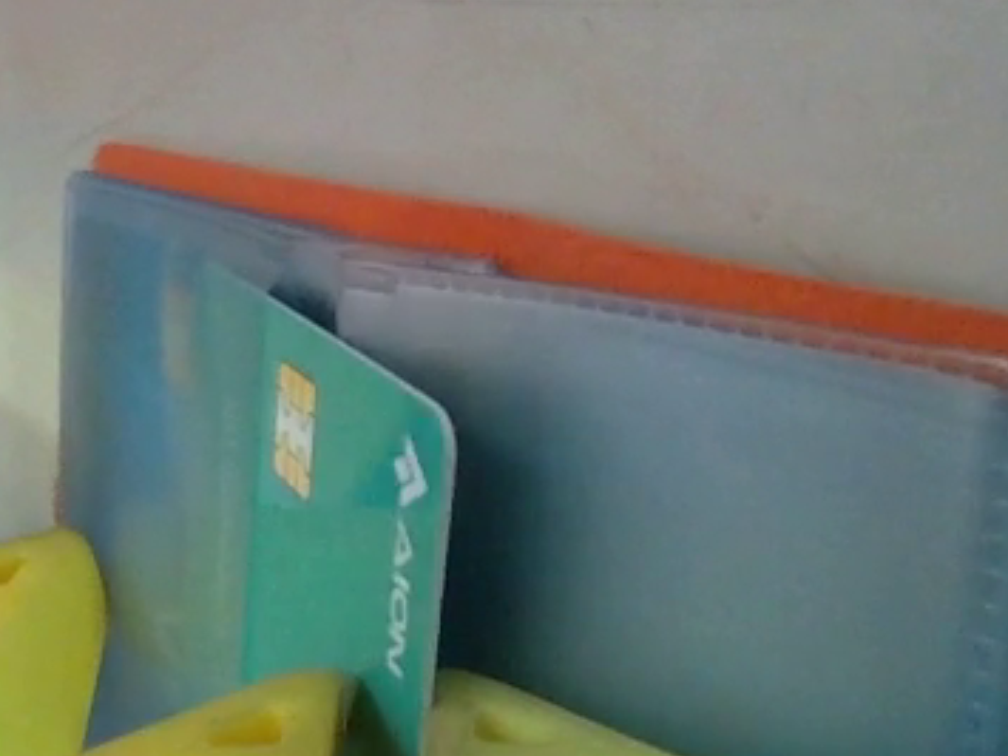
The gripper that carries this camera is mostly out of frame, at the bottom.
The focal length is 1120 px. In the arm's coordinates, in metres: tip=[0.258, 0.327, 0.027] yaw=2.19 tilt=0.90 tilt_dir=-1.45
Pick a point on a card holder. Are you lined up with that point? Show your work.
Card holder: pixel (742, 285)
Going straight down, the gripper lands at: (382, 726)
Offset right in the image ~ 0.024 m
Offset up in the image ~ 0.038 m
Image right, in the arm's axes = (cos(yaw), sin(yaw)) = (cos(2.19), sin(2.19)) = (-0.580, 0.814)
Image up, in the arm's axes = (-sin(yaw), cos(yaw)) = (-0.814, -0.580)
Move = offset right * image right + offset up * image up = 0.024 * (-0.580, 0.814) + 0.038 * (-0.814, -0.580) = (-0.045, -0.003) m
New position = tip + move = (0.258, 0.327) + (-0.045, -0.003) = (0.213, 0.324) m
Distance to move = sqrt((-0.045)**2 + (-0.003)**2) = 0.045 m
Lined up (within 0.02 m)? 0.045 >= 0.02, so no
